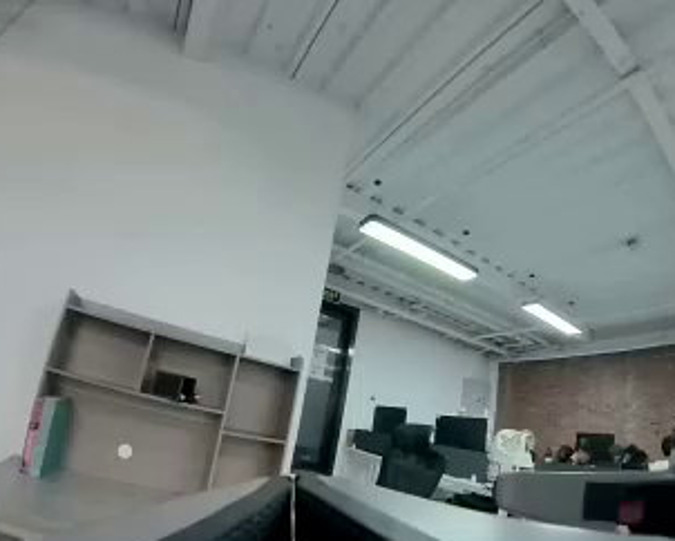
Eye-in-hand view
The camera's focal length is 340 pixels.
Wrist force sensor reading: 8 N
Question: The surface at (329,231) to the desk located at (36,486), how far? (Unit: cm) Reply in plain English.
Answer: A straight line from the surface at (329,231) to the desk located at (36,486) would be 154.9 centimetres long.

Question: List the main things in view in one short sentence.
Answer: There is a shelf unit, binders, desks, monitors, an office chair, a dark-framed door, ceiling lights, a white wall and a brick wall.

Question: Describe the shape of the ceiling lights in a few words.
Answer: Long, narrow rectangles

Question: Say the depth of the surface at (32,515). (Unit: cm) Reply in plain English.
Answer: The distance from the camera to the surface at (32,515) is 45.1 centimetres.

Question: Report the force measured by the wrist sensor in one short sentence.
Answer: The wrist force sensor reads 8 N.

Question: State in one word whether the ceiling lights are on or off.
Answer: On

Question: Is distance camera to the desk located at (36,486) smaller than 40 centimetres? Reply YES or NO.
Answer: NO

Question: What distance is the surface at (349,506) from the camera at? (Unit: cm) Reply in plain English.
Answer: Along the camera's viewing axis, the surface at (349,506) is 7.8 centimetres out.

